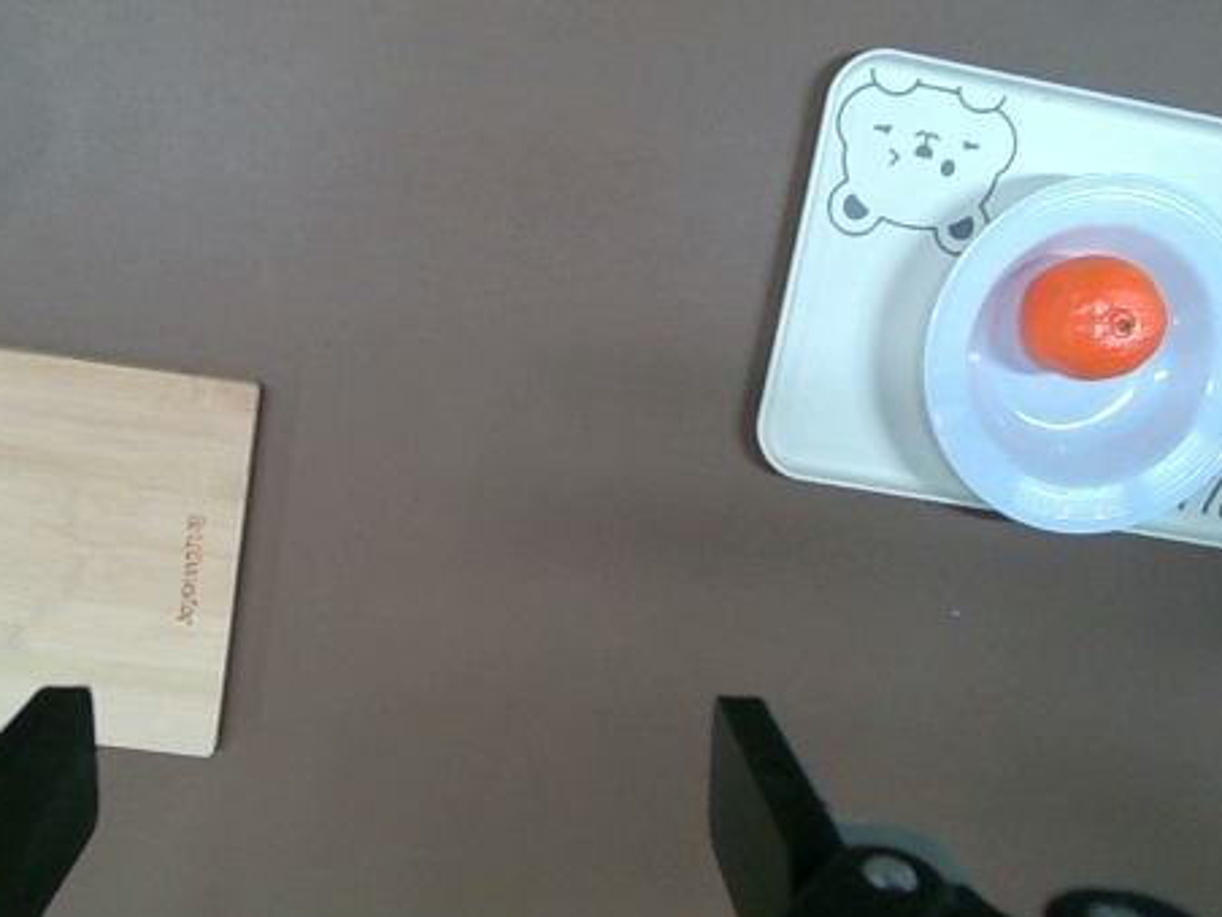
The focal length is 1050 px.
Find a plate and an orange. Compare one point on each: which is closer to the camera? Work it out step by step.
Plate: at (1061, 453), depth ≈ 67.0 cm
Orange: at (1096, 317), depth ≈ 59.7 cm
Comparison: 59.7 < 67.0
Answer: orange
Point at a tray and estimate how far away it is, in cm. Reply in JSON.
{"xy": [934, 144], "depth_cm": 63.9}
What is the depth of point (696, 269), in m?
0.64
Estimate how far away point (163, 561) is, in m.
0.64
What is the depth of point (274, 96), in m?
0.61
